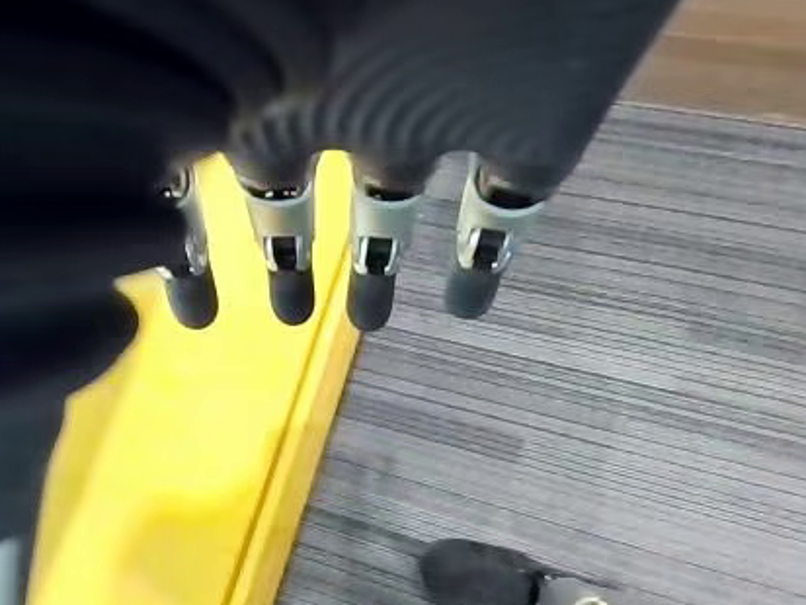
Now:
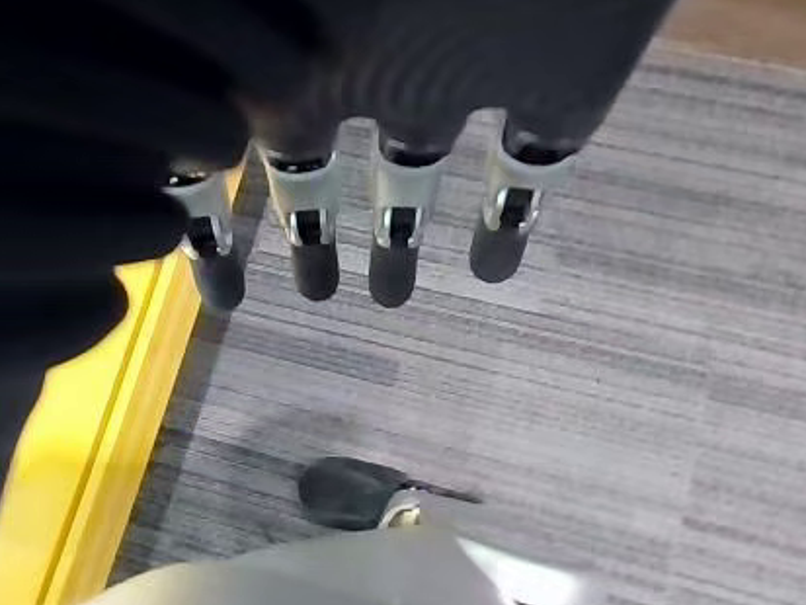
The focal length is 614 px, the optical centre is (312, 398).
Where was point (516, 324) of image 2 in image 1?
[647, 402]
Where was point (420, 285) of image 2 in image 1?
[543, 360]
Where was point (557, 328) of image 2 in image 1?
[694, 408]
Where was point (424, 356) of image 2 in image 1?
[550, 433]
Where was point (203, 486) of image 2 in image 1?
[321, 560]
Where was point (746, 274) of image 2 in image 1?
out of view
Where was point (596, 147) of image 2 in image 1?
[726, 223]
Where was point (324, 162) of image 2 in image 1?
moved
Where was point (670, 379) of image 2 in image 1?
out of view
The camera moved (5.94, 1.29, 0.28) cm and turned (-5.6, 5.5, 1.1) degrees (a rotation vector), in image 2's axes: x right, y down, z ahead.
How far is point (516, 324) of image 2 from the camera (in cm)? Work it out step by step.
Same point in image 1: (647, 402)
Lens distortion: small
With the camera's turn undone = (647, 402) rotated by (5.6, -5.5, -1.1) degrees = (575, 337)
Disparity in x = 575 − 516 = 59 px
Pixels from centre = 575 − 312 = 263 px
Depth = (focal length × move right − pixels from centre × move ahead) / disparity = (614 × 5.94 − 263 × 0.28) / 59 = (3647.16 − 73.64) / 59 = 3573.52 / 59 = 60.6 cm
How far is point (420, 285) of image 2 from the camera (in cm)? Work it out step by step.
Same point in image 1: (543, 360)
Lens distortion: small
With the camera's turn undone = (543, 360) rotated by (5.6, -5.5, -1.1) degrees = (479, 297)
Disparity in x = 479 − 420 = 59 px
Pixels from centre = 479 − 312 = 167 px
Depth = (focal length × move right − pixels from centre × move ahead) / disparity = (614 × 5.94 − 167 × 0.28) / 59 = (3647.16 − 46.76) / 59 = 3600.4 / 59 = 61.0 cm
